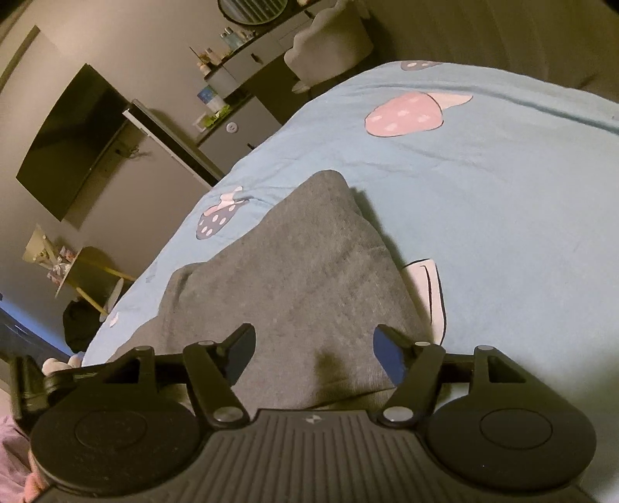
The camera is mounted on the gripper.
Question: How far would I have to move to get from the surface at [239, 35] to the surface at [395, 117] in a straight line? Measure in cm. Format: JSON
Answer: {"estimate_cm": 157.7}

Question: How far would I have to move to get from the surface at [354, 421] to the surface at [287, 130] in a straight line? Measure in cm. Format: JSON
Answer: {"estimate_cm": 57.6}

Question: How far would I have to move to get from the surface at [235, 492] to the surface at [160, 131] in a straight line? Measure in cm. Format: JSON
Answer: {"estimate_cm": 175.2}

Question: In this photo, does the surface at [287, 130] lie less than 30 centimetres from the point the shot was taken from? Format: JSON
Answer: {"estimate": false}

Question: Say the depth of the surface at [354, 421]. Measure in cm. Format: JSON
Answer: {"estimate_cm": 5.5}

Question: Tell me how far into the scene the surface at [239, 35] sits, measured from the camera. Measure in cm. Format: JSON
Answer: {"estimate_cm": 126.9}

